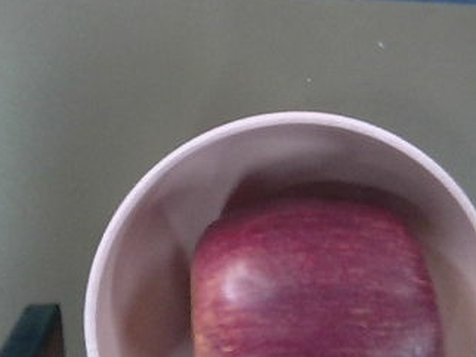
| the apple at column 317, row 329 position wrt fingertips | right 1.4cm, then down 1.1cm, then forward 2.1cm |
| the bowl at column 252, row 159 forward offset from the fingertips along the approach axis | 6.9cm |
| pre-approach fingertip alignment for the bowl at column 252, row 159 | left 0.2cm, then up 2.5cm |
